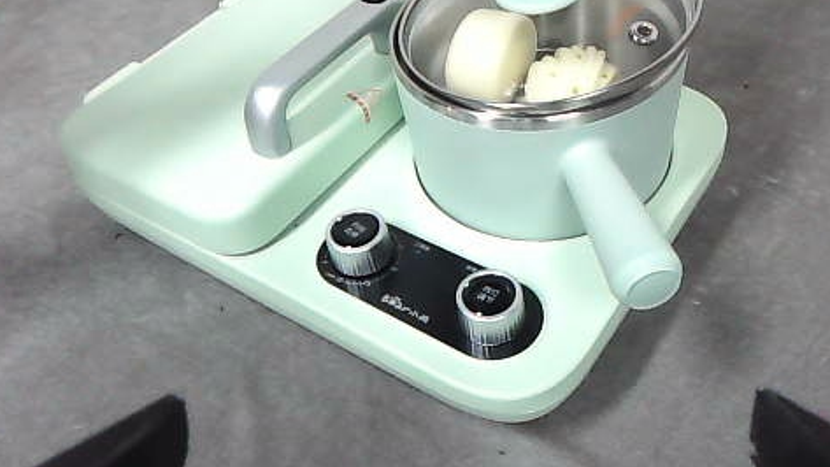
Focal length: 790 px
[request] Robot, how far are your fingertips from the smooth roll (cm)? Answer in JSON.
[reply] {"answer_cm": 33.8}
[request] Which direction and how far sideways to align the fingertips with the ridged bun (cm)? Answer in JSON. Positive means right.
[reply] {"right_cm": 5.3}
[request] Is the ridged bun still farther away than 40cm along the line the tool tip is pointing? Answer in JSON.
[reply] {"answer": false}
